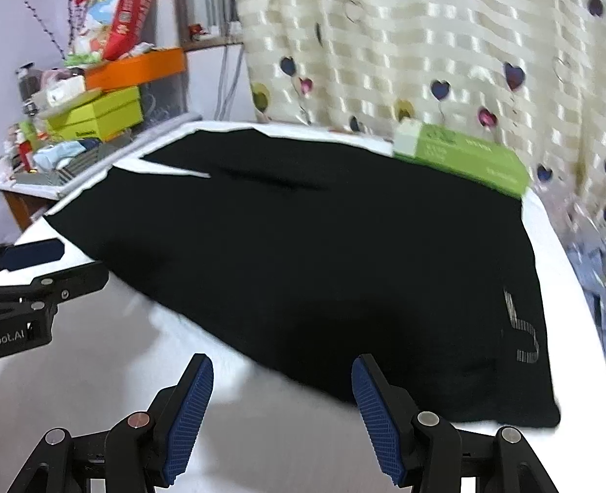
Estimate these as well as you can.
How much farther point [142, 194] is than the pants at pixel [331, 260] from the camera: 10 centimeters.
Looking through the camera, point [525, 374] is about 15 centimeters away.
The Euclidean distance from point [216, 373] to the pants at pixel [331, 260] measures 13 centimeters.
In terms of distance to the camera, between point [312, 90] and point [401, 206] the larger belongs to point [312, 90].
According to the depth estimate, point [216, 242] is 27 centimeters from the camera.
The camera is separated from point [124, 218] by 31 centimeters.
